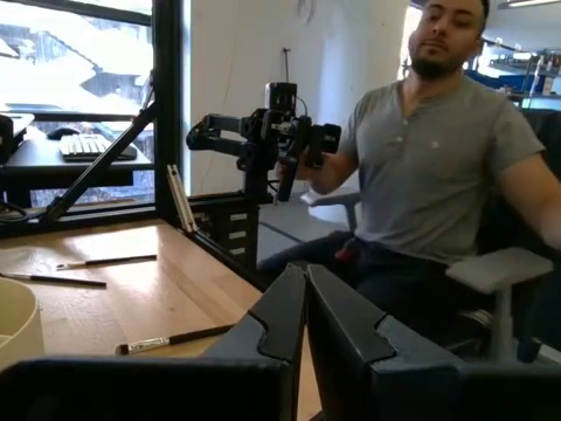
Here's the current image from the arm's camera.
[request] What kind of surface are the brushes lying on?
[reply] They are lying on a light wooden tabletop.
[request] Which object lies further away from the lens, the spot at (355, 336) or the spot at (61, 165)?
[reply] spot at (61, 165)
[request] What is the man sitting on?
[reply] An office chair with armrests
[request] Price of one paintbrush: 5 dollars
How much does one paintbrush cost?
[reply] One paintbrush costs 5 dollars.
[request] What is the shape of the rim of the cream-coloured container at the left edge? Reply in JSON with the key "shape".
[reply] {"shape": "round"}
